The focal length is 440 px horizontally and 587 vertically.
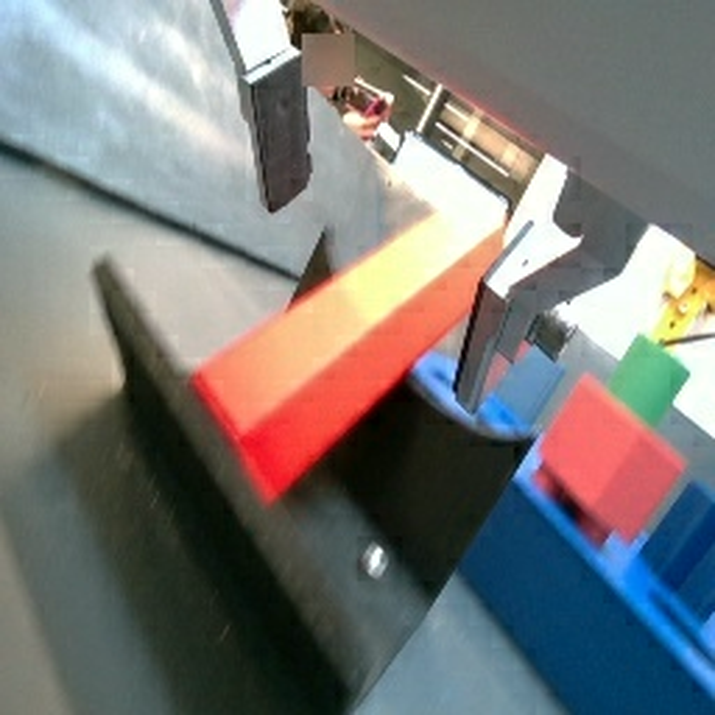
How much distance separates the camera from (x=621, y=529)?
0.215m

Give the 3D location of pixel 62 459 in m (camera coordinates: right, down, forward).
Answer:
(-0.083, 0.022, 0.126)

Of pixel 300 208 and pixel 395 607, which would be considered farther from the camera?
pixel 300 208

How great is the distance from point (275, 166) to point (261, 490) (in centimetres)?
10.3

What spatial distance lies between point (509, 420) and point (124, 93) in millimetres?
333

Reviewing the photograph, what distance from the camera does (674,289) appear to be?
1.846 ft

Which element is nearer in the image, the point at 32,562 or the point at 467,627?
the point at 32,562

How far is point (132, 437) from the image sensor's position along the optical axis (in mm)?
149

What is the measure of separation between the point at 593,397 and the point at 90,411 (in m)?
0.228

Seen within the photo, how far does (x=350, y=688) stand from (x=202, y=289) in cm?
23.5

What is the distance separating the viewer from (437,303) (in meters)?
0.174

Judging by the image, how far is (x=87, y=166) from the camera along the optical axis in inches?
10.66

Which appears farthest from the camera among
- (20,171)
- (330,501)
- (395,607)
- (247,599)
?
(20,171)

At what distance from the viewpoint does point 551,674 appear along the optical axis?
203 mm

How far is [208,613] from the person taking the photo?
0.394 feet

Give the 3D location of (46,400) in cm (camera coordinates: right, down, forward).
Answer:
(-9.6, 1.0, 13.6)

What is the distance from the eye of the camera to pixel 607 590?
194 mm

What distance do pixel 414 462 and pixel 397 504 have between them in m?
0.016

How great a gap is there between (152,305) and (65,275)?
0.041m

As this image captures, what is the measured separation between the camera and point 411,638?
16.8cm

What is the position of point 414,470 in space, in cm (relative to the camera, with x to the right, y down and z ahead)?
(2.8, 3.6, 18.5)

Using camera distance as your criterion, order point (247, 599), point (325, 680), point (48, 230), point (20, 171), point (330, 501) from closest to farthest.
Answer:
point (325, 680), point (247, 599), point (330, 501), point (48, 230), point (20, 171)

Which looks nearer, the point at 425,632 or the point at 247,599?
the point at 247,599
